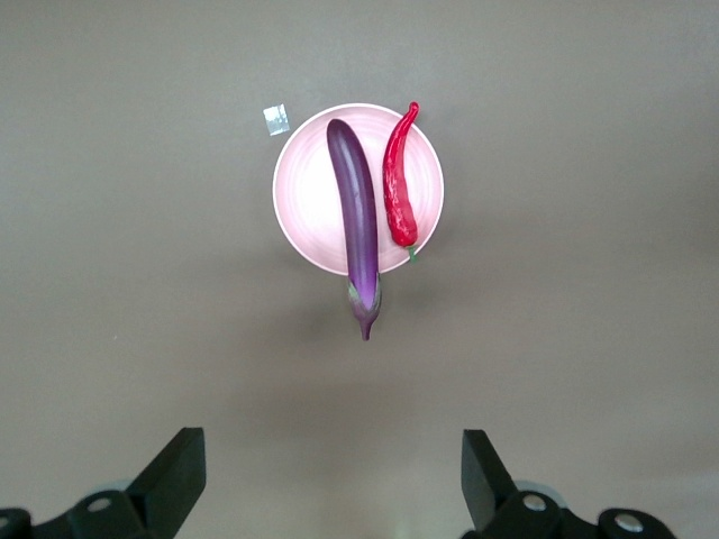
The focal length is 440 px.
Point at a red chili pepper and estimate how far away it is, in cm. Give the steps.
Location: (400, 216)
Edge pixels: (400, 245), (401, 119)
Size in the image = sqrt((401 - 400)**2 + (245 - 119)**2) = 126 px
Real size ~ 14.1 cm
Distance from the camera = focal length * real size / size in the image = 440 * 14.1 / 126 = 49.2 cm
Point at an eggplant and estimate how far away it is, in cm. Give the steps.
Location: (348, 157)
Edge pixels: (344, 121), (372, 322)
Size in the image = sqrt((372 - 344)**2 + (322 - 121)**2) = 203 px
Real size ~ 22.8 cm
Distance from the camera = focal length * real size / size in the image = 440 * 22.8 / 203 = 49.4 cm
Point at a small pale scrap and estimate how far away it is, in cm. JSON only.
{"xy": [275, 117], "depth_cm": 50.4}
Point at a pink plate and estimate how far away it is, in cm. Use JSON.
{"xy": [306, 193], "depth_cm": 51.8}
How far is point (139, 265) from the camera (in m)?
0.543
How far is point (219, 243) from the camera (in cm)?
53.9
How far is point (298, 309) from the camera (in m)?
0.565
